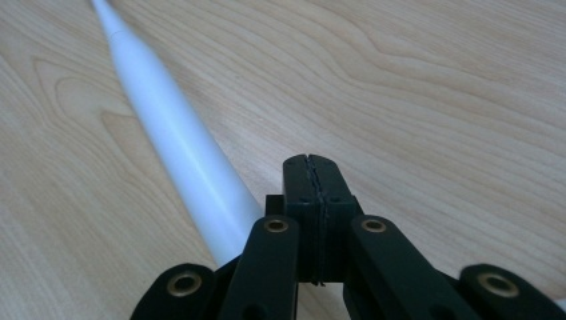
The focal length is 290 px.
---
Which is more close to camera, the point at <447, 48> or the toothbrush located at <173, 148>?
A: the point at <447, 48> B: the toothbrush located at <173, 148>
B

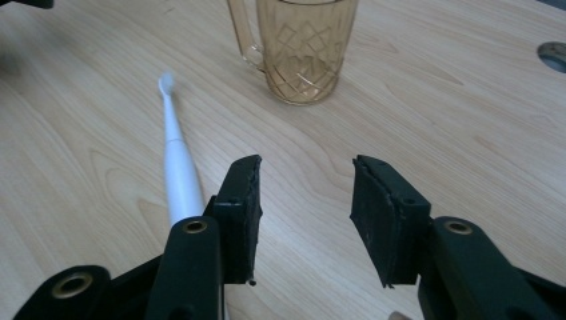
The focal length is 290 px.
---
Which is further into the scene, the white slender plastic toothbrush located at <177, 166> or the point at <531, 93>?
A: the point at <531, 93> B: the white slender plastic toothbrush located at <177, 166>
A

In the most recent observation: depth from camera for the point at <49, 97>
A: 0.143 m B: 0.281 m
B

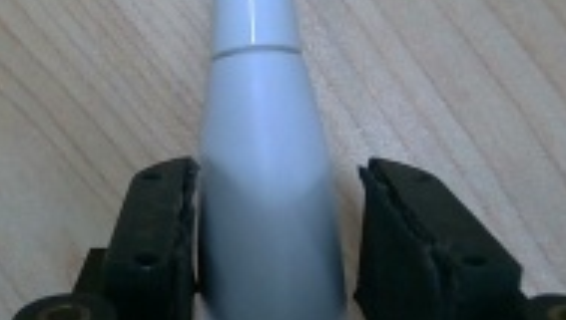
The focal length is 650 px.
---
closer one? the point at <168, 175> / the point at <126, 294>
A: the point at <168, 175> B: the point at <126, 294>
B

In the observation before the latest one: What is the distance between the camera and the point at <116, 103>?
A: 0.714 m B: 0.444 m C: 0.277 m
C

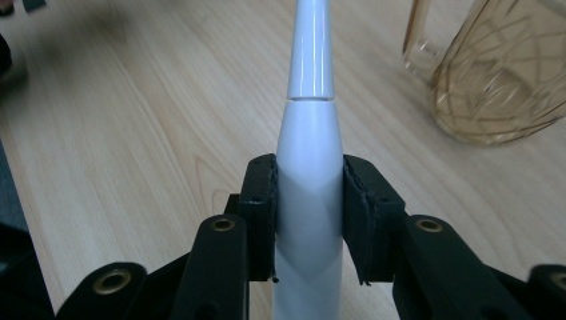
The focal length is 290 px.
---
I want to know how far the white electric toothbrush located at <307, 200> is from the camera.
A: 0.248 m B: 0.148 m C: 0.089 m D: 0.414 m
C

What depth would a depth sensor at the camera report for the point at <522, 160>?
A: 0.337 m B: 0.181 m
B

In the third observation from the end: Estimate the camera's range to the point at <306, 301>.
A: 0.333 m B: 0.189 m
B

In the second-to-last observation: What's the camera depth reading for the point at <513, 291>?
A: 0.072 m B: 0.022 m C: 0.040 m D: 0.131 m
A

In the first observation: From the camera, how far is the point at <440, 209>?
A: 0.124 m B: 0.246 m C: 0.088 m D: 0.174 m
A

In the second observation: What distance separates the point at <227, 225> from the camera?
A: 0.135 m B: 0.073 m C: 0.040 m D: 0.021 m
B

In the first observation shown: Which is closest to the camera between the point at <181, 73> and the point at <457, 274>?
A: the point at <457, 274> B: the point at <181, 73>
A

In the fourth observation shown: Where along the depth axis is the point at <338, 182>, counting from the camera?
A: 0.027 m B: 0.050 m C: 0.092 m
C

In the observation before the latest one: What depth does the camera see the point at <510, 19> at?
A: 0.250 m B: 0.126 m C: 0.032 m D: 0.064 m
B

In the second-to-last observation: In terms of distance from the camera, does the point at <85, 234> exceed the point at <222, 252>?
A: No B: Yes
B

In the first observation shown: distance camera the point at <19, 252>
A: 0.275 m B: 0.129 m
B

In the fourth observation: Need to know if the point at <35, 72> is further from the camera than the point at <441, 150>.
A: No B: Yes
B

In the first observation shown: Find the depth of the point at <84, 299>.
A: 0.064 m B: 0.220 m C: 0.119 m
C

